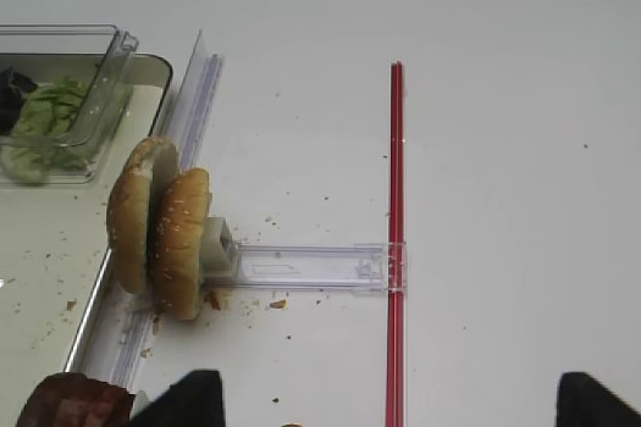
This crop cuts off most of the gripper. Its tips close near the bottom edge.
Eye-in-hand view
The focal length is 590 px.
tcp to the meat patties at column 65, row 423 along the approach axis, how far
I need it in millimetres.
In the gripper's forward direction, the gap from the tips to the meat patties at column 65, row 423 measures 130 mm.
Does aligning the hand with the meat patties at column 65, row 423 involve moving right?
Nope
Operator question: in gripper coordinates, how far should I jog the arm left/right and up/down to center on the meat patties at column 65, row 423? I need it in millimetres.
The sideways and vertical offset from the gripper's axis to the meat patties at column 65, row 423 is 149 mm left and 101 mm down.
